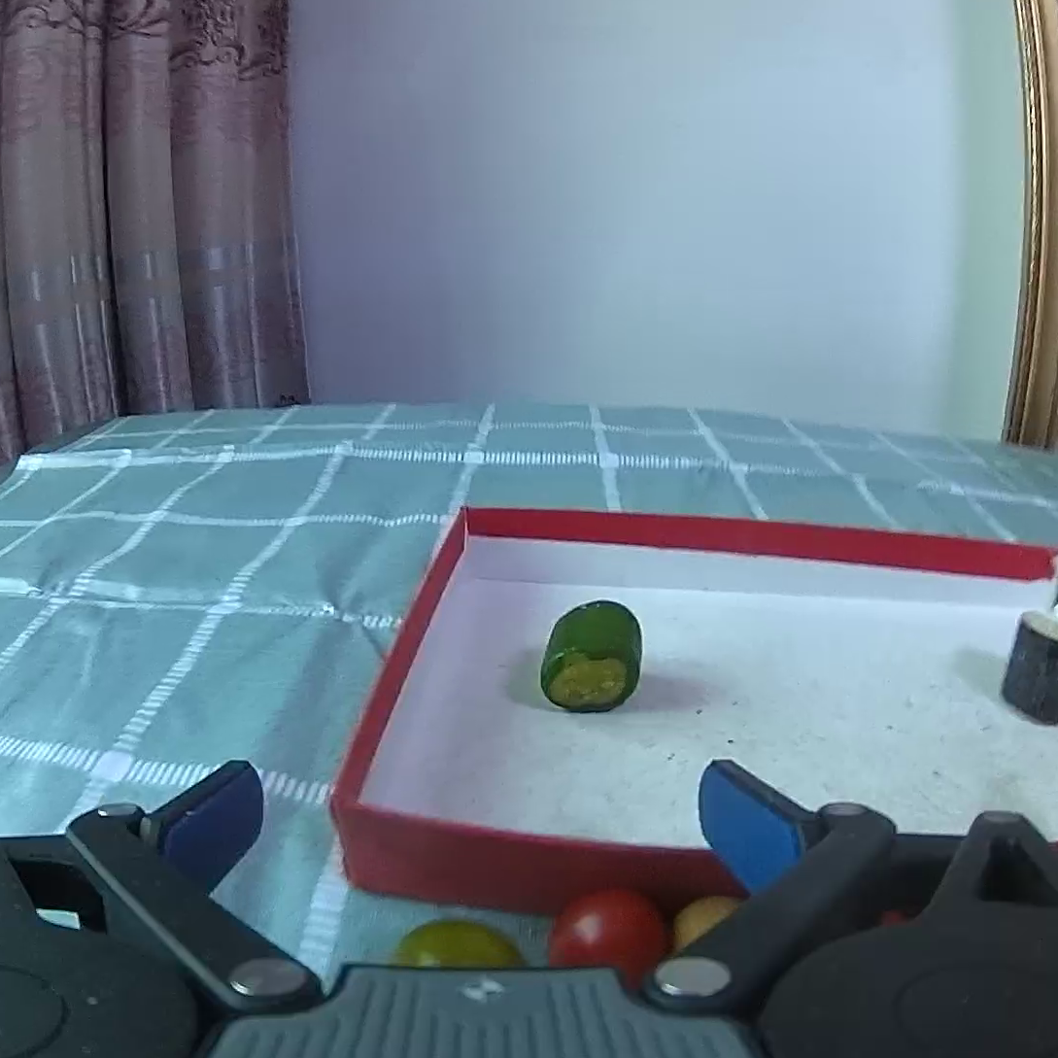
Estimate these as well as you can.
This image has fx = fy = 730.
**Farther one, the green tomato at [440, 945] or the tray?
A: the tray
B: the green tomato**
A

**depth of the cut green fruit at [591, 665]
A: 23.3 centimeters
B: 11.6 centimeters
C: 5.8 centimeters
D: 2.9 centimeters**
A

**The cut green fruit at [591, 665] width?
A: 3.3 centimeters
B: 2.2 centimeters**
A

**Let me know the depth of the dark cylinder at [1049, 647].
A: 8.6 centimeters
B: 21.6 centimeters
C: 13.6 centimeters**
B

